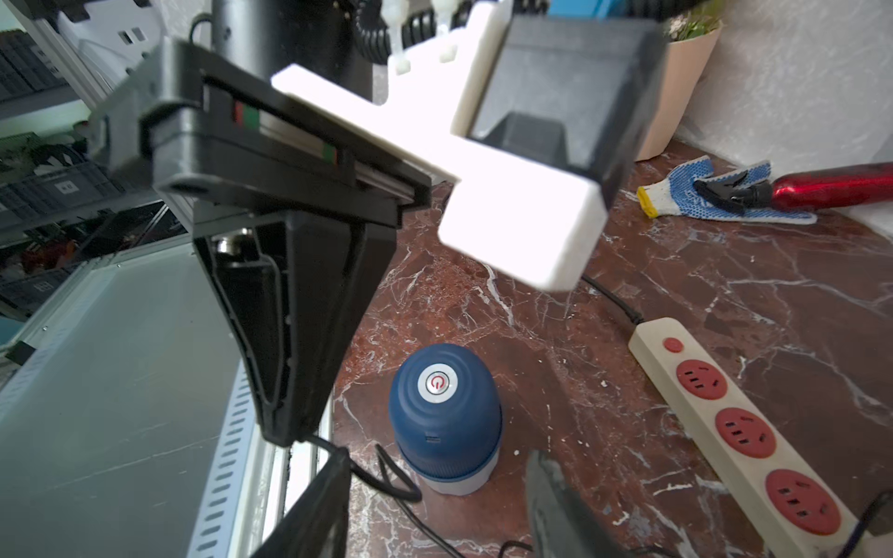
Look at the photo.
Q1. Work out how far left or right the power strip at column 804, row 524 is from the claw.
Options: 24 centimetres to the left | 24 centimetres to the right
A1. 24 centimetres to the right

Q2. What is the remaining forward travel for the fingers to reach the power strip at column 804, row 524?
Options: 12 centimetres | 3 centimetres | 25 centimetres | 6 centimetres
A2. 6 centimetres

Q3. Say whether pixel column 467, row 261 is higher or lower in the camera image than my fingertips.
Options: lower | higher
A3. higher

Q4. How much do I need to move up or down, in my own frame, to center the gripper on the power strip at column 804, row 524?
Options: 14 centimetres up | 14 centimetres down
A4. 14 centimetres down

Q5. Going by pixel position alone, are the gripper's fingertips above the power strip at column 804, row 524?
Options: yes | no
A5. yes

